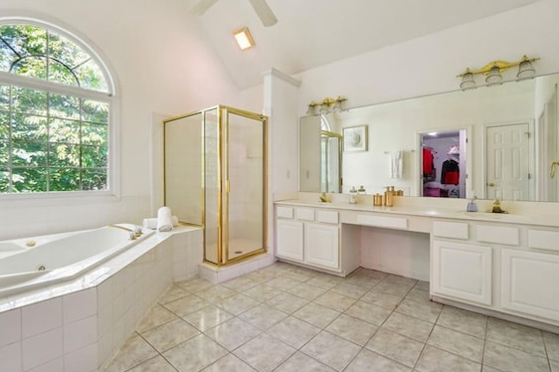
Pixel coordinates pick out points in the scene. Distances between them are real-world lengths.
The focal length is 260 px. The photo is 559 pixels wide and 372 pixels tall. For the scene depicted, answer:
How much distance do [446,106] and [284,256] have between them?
252 centimetres

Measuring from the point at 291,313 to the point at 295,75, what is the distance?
3240mm

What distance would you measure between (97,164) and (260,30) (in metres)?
2.70

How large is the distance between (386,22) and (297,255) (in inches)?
113

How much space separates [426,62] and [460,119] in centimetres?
75

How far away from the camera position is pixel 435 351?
68.0 inches

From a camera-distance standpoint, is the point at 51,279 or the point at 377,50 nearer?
the point at 51,279

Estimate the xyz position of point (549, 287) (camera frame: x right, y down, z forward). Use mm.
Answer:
(1944, 735, 1899)

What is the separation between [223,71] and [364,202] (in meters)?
3.09

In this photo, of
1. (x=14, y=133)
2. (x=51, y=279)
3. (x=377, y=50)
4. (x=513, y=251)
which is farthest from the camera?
(x=377, y=50)

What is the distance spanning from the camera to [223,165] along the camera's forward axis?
121 inches

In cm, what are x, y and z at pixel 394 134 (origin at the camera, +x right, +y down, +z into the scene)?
(134, -60, 308)

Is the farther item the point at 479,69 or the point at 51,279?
the point at 479,69

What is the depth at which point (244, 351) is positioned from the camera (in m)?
1.72

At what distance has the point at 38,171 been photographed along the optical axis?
8.61 feet

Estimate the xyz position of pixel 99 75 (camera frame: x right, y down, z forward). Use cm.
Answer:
(-208, -128, 303)

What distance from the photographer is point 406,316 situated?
2.18 m

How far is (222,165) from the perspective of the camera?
10.0 ft

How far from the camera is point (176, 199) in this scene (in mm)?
3513

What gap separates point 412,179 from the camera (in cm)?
298

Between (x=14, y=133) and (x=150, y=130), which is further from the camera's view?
(x=150, y=130)

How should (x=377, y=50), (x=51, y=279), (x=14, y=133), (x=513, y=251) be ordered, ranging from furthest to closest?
1. (x=377, y=50)
2. (x=14, y=133)
3. (x=513, y=251)
4. (x=51, y=279)

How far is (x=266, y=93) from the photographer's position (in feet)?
11.6
